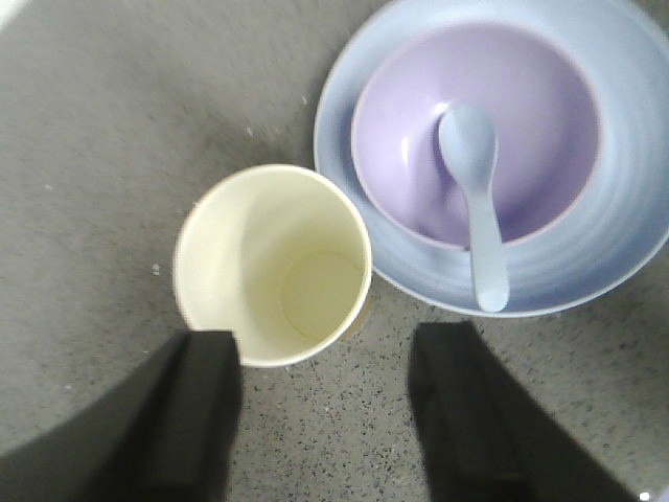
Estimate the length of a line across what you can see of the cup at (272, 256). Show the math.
Physical size ≈ 8.8 cm
Edge pixels: (272, 165), (272, 366)
Size in the image = 366 − 165 = 201 px
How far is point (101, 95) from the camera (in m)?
0.429
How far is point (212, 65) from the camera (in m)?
0.411
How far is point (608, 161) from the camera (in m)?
0.324
